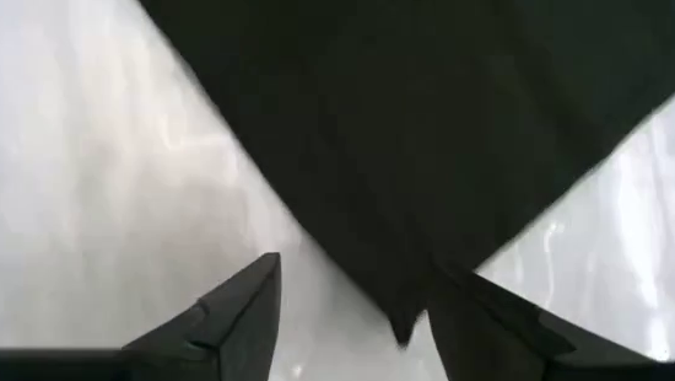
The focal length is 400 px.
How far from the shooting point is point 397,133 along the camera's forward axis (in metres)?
0.156

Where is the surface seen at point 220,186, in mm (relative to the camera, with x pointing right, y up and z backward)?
(-41, 1, -135)

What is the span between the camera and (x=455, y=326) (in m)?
0.087

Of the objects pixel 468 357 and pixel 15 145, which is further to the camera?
pixel 15 145

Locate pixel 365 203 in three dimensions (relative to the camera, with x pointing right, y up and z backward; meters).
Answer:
(0.010, -0.005, -0.149)

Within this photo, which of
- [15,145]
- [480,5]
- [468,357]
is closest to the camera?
[468,357]

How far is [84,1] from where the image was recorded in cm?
12.9

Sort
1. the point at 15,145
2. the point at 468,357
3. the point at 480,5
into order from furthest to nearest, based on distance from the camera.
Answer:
the point at 480,5 > the point at 15,145 > the point at 468,357

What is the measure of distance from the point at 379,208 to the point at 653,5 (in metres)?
0.178

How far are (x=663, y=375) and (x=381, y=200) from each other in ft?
0.365

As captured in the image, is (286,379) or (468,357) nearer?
(468,357)

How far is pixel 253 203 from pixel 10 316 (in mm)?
81

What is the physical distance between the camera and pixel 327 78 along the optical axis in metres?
0.150

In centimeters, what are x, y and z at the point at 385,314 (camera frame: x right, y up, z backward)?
(1.8, -4.6, -14.8)

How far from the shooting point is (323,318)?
141 mm

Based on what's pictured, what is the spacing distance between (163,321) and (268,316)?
0.062 metres

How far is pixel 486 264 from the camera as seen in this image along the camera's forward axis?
0.534 feet

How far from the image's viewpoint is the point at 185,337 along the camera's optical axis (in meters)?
0.059

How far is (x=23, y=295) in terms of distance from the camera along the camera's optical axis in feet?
0.377

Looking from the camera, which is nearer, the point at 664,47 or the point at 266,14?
the point at 266,14

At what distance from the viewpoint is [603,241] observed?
0.181m

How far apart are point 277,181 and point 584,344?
0.103 m

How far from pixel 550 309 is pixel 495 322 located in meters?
0.119
